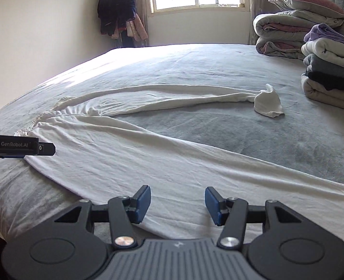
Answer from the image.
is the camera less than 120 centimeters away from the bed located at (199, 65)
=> Yes.
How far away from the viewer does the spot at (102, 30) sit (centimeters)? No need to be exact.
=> 217
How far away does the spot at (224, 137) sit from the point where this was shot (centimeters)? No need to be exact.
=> 25
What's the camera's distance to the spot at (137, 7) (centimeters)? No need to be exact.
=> 217
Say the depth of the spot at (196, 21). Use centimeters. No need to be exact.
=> 218
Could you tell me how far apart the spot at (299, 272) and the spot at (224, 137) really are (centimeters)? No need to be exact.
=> 23
